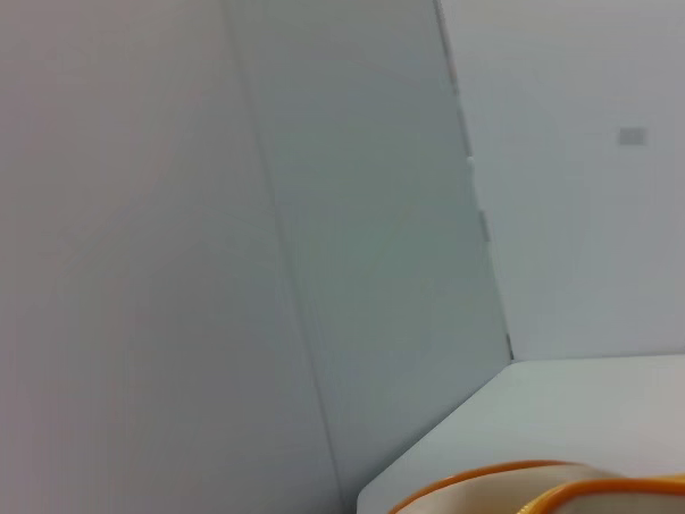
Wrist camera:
Can you tell how far the point at (48, 65) is from the camera? Write numbers in words.
four hundred fifty millimetres
How far is the point at (448, 395) from where the picture was taken? Write numbers in words.
seven hundred eighty-eight millimetres
Estimate the camera's range to the point at (353, 190). Write numbers in words.
seven hundred four millimetres
Camera distance of the point at (537, 268)? Write numbers in words.
nine hundred two millimetres
